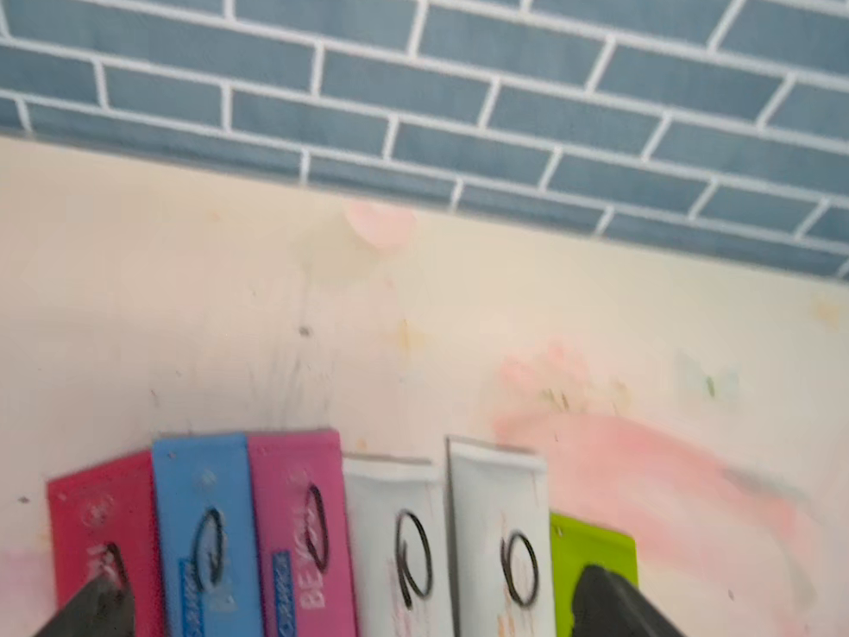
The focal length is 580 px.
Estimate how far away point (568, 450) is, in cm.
30.9
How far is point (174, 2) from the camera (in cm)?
38.8
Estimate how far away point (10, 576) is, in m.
0.23
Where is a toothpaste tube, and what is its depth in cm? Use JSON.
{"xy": [309, 620], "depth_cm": 21.8}
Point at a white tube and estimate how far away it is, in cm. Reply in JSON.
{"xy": [499, 480], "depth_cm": 28.6}
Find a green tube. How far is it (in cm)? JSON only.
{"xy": [585, 545], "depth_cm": 27.2}
